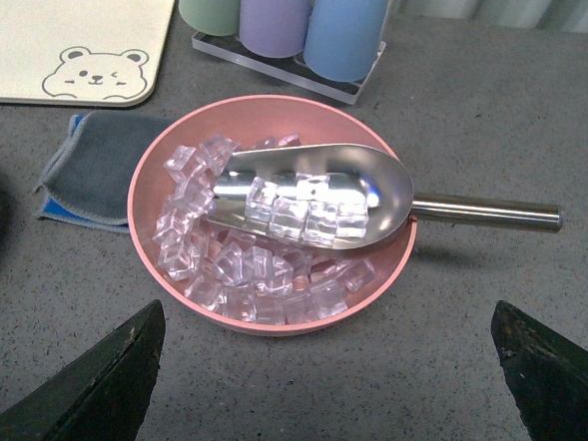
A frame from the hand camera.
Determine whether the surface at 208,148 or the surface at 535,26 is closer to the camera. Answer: surface at 208,148
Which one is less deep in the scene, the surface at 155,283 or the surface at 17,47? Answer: surface at 155,283
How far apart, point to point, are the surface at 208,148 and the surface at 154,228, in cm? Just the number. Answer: 7.4
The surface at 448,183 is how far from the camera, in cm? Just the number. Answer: 42.5
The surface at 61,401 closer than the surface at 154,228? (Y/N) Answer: Y
